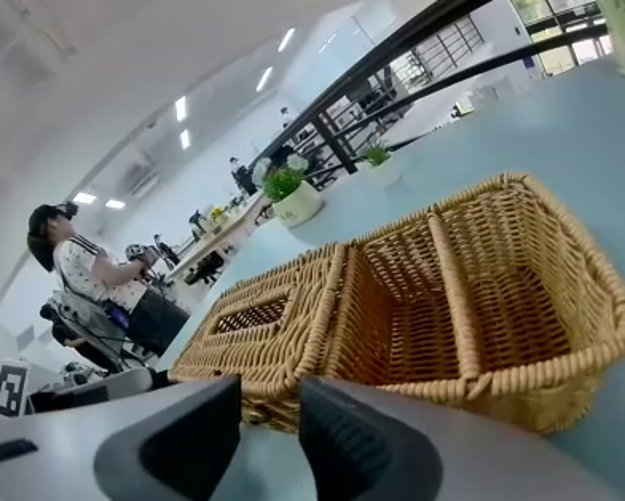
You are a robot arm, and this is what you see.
Need the farther of the spot at pixel (x=359, y=319) and the spot at pixel (x=112, y=145) from the camera.
1. the spot at pixel (x=112, y=145) 2. the spot at pixel (x=359, y=319)
Answer:
1
How much distance separates the camera from the spot at pixel (x=254, y=348)?
1. 16 centimetres 2. 6 centimetres 3. 9 centimetres 4. 28 centimetres
Answer:
1
Is it the case that the spot at pixel (x=176, y=51) is closer to the camera than the spot at pixel (x=415, y=374)?
1. Yes 2. No
Answer:
2
how far away is the spot at pixel (x=93, y=142) from the camera in this shot
1. 172 centimetres 2. 509 centimetres 3. 296 centimetres
Answer:
1
